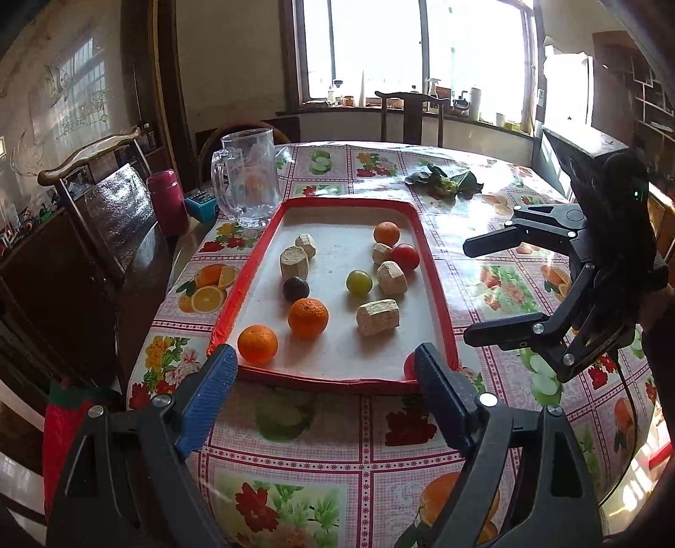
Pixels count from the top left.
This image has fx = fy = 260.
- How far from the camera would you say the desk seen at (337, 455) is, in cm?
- 15.4 centimeters
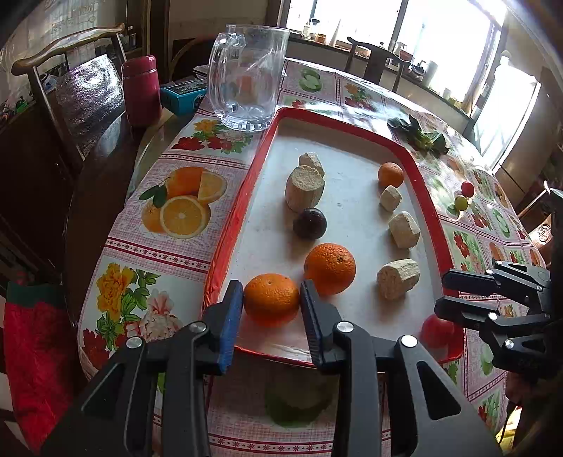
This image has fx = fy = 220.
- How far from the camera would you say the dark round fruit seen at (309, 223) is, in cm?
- 16.4 centimeters
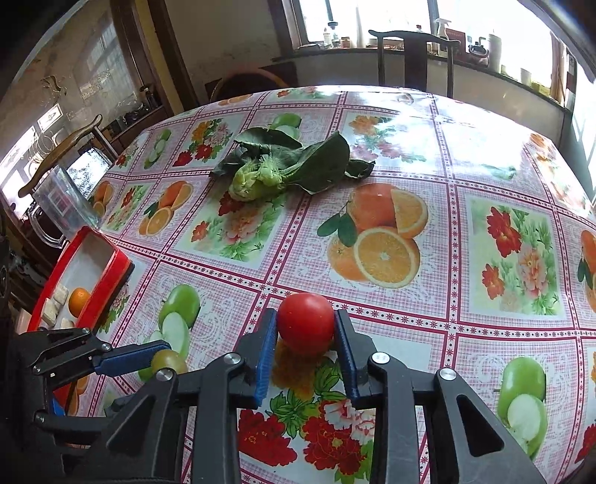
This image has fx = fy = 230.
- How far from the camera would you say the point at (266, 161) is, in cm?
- 20.7 centimeters
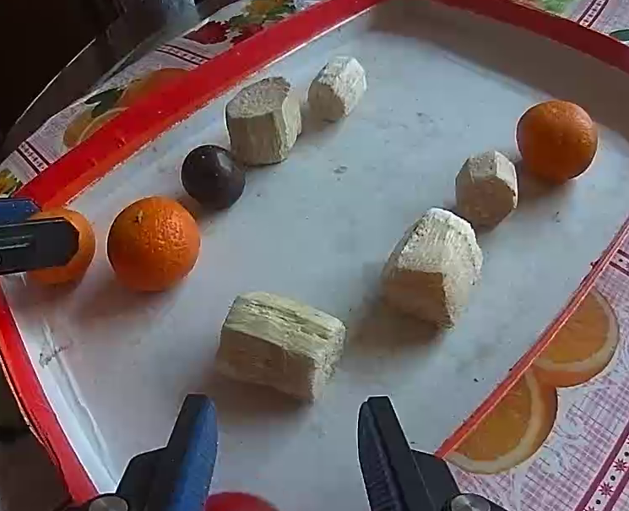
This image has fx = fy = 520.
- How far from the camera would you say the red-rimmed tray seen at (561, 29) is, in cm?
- 24.0 centimeters
